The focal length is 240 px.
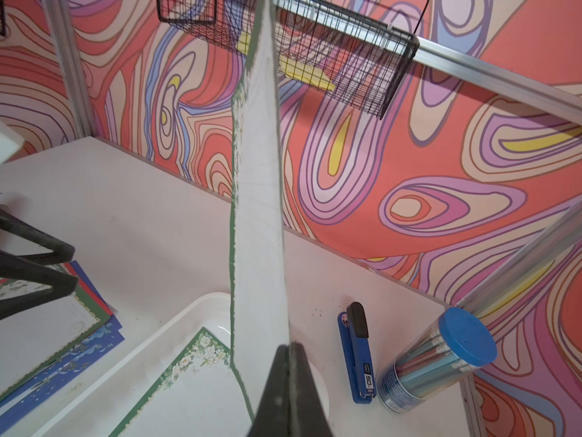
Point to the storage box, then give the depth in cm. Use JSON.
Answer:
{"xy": [183, 314], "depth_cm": 37.8}

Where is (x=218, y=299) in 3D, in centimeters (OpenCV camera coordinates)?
(-12.3, 12.8, 41.6)

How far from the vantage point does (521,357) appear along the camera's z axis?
470 mm

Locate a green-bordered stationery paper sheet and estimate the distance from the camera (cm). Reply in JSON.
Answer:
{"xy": [191, 389], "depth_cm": 36.6}

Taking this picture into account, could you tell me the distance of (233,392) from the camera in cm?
37.5

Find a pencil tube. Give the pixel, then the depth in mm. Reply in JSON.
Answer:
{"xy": [437, 362], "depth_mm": 330}

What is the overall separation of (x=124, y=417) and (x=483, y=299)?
75.7 centimetres

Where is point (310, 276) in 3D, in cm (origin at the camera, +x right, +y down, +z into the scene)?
(4.6, 13.1, 58.8)

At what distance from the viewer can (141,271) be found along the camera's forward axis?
482 millimetres

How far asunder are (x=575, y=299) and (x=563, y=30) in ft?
1.335

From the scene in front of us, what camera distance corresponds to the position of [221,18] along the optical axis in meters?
0.494

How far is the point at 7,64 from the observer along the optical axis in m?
0.561

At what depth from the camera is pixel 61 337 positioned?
0.371m

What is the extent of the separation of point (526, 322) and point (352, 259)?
380 mm

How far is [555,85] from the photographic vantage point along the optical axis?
392mm

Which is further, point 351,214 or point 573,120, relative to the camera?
point 351,214

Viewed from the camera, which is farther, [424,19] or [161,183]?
[161,183]

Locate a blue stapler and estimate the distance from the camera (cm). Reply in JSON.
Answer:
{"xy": [358, 352], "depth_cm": 43.9}

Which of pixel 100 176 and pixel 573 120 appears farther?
pixel 100 176

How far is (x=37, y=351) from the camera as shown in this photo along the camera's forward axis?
0.352 meters

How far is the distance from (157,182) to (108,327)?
1.254 ft
